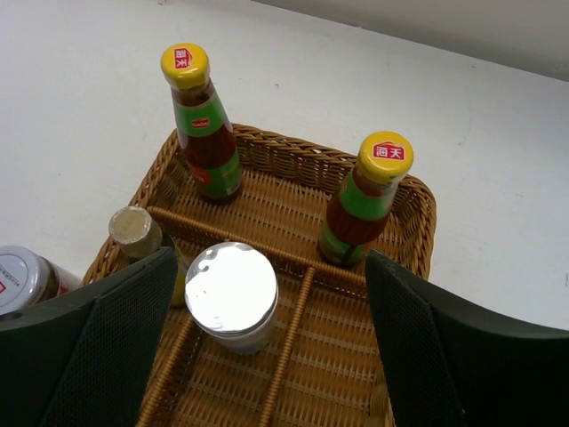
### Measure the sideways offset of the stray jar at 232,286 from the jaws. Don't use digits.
Left: one inch.

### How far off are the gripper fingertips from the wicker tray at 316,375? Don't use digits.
Nine inches.

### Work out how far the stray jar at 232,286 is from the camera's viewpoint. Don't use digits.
Eight inches.

